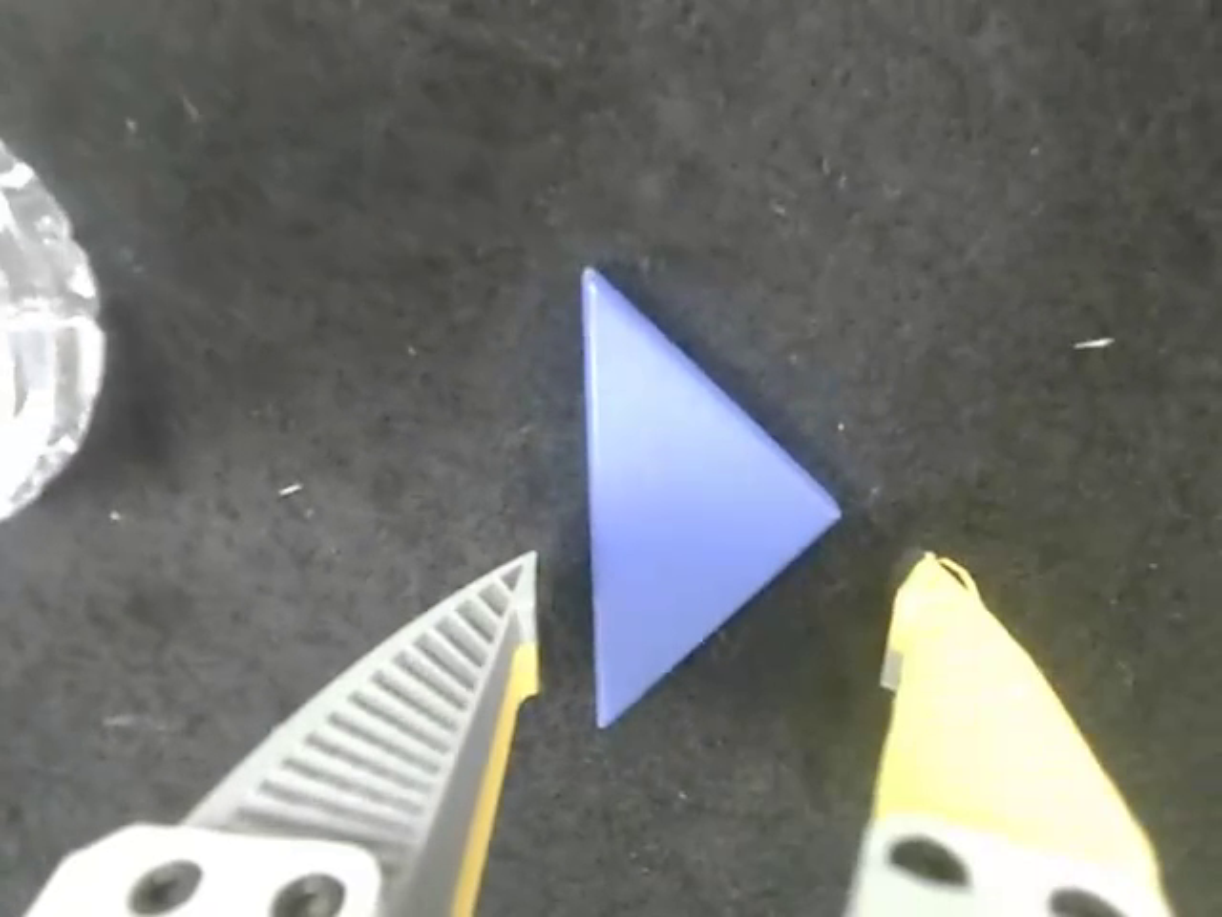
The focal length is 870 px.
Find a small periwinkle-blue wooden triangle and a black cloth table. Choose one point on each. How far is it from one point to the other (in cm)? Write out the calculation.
Small periwinkle-blue wooden triangle: at (673, 501), depth ≈ 11.8 cm
Black cloth table: at (955, 191), depth ≈ 11.4 cm
Gap across the image ≈ 5.5 cm
Depth gap = 11.8 - 11.4 = 0.4 cm
Total distance = √(gap across the image² + depth gap²) = √(5.5² + 0.4²) = 5.5 cm
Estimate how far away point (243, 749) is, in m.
0.139
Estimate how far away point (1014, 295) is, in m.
0.118
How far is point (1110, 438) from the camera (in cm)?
12.3
